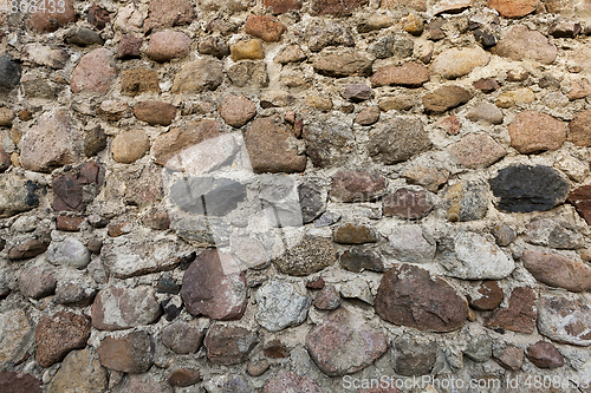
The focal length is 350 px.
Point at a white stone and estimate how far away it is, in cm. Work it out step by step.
Location: (280, 306)
Opposite edges: (257, 302), (307, 309)
Apparent span = √((307 − 257)² + (309 − 302)²) = 50 px
Physical span ≈ 19.8 cm
Depth = focal length × physical span ÷ apparent span = 350 × 19.8 ÷ 50 = 138.6 cm
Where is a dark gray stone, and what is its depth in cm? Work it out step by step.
Location: (528, 189)
Opposite edges: (491, 188), (567, 188)
Apparent span = 567 − 491 = 76 px
Physical span ≈ 28.8 cm
Depth = focal length × physical span ÷ apparent span = 350 × 28.8 ÷ 76 = 132.6 cm
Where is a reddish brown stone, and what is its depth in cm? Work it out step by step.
Location: (420, 300)
Opposite edges: (380, 286), (467, 316)
Apparent span = √((467 − 380)² + (316 − 286)²) = 92 px
Physical span ≈ 34.3 cm
Depth = focal length × physical span ÷ apparent span = 350 × 34.3 ÷ 92 = 130.5 cm
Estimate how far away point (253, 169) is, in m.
1.42
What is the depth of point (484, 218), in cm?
131.7
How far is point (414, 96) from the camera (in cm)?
139.4
